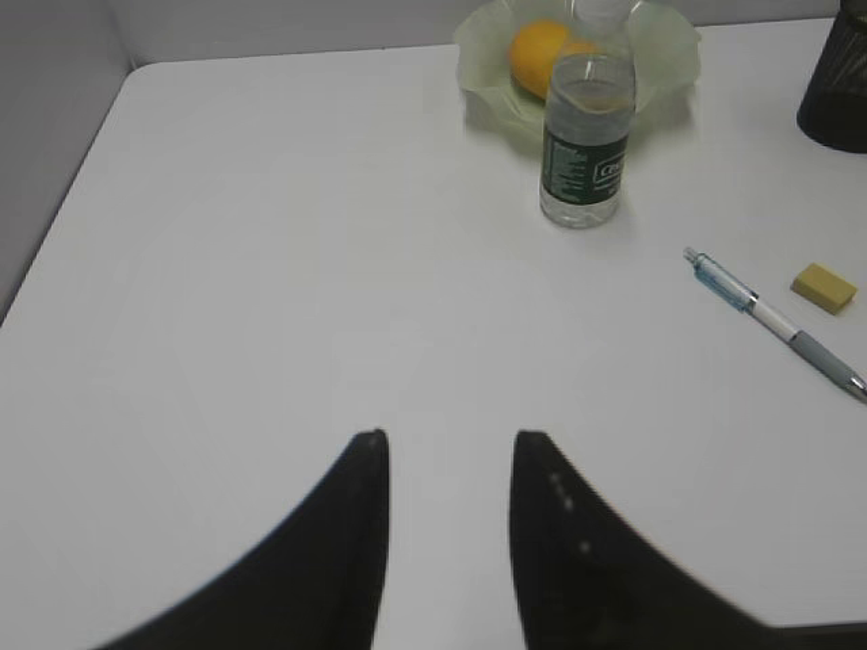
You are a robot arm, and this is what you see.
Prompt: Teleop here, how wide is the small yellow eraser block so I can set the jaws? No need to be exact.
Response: 23 mm

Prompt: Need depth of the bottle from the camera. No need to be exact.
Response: 424 mm

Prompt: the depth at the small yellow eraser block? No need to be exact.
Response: 437 mm

